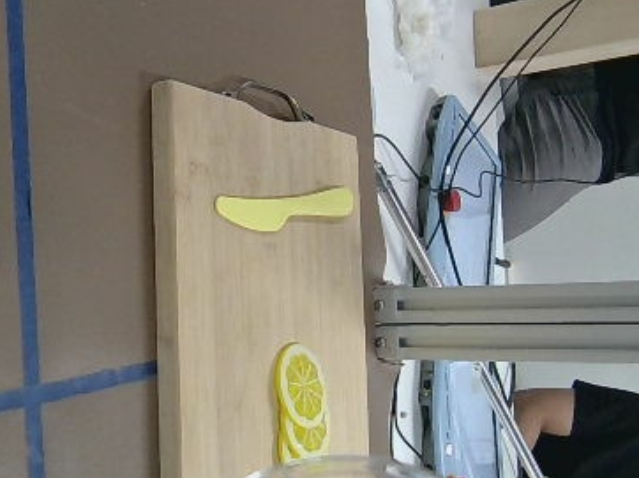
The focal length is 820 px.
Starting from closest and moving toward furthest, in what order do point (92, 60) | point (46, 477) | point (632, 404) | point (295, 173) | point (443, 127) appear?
point (46, 477) < point (92, 60) < point (295, 173) < point (443, 127) < point (632, 404)

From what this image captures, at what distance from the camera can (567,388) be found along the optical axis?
5.591 ft

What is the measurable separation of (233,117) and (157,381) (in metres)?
0.178

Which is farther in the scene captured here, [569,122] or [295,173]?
[569,122]

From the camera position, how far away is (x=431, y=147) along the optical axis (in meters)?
1.105

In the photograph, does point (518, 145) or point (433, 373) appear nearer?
point (433, 373)

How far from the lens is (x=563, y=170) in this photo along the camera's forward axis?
60.93 inches

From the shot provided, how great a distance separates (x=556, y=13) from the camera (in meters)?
1.260

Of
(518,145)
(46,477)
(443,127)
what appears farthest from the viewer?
(518,145)

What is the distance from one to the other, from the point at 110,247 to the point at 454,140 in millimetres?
762

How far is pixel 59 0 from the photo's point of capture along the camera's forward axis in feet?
1.420

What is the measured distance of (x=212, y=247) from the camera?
19.85 inches

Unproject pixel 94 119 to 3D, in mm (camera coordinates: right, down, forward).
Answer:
(-125, -67, 449)

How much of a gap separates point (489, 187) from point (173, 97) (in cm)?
83.5

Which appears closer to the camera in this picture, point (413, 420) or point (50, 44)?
point (50, 44)

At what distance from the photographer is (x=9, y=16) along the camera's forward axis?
40.3 cm

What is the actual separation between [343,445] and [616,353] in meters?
0.216

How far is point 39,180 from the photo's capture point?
41.2cm

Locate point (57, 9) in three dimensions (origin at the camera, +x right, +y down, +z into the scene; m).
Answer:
(-0.140, -0.122, 0.431)

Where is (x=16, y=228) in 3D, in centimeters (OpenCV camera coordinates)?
(-15.0, -0.5, 39.8)

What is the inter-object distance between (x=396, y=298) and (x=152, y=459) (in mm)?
295

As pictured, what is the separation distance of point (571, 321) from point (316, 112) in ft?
0.846

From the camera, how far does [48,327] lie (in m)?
0.411
